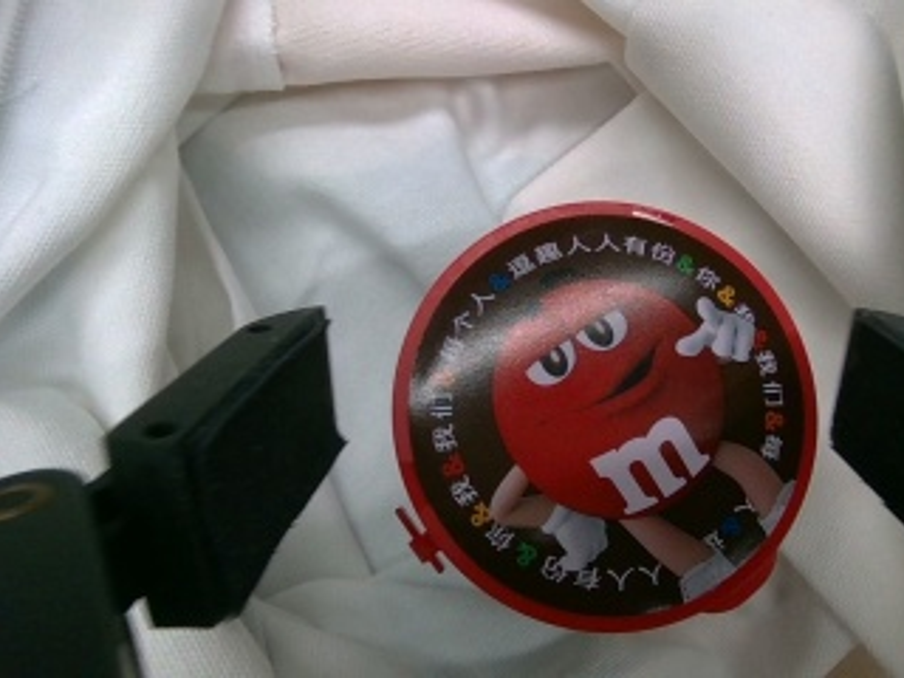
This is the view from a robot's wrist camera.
the round red candy tin width, estimated:
6.2 centimeters
